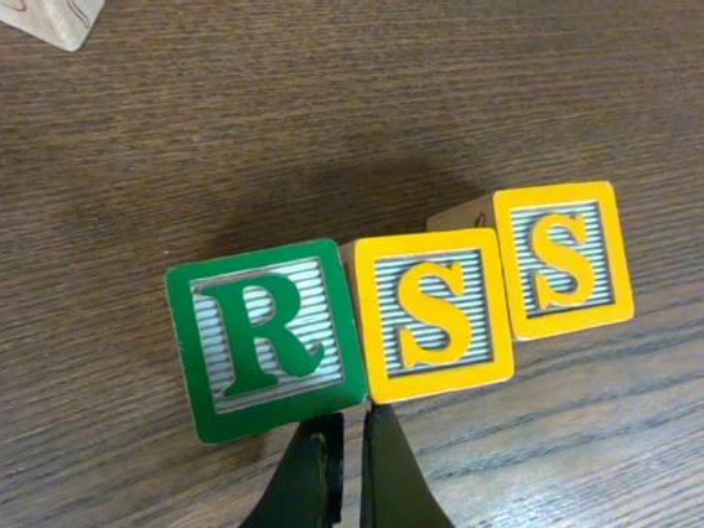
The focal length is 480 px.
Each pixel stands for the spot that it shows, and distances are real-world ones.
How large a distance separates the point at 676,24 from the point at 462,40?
0.081 m

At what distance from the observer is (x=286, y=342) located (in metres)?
0.082

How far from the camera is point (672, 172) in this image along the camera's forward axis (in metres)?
0.152

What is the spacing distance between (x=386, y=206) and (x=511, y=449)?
7.2 centimetres

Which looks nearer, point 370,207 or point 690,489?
point 370,207

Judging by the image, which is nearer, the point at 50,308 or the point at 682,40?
the point at 50,308

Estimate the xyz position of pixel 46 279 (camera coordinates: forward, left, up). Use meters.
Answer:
(0.099, 0.066, -0.003)

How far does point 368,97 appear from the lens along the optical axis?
0.125 metres

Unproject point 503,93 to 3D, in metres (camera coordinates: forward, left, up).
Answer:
(0.137, -0.043, 0.049)

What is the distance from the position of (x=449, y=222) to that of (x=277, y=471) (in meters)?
0.068

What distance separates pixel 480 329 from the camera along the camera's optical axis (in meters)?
0.093

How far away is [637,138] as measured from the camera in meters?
0.149

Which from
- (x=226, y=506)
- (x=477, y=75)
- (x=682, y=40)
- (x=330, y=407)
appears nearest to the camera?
(x=330, y=407)

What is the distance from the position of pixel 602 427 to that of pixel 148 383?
12.1 cm

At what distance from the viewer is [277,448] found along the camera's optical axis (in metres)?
0.110

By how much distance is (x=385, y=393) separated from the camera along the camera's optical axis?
0.086 m

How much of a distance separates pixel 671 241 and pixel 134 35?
16.1 centimetres

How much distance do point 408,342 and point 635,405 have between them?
92 millimetres

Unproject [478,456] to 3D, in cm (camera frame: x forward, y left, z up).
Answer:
(12.4, -3.3, -5.0)

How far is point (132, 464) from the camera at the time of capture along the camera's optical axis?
10.1cm

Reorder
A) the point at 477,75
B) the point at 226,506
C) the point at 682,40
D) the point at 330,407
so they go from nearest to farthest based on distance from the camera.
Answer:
1. the point at 330,407
2. the point at 226,506
3. the point at 477,75
4. the point at 682,40

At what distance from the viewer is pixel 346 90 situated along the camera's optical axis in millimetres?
123

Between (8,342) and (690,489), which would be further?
(690,489)
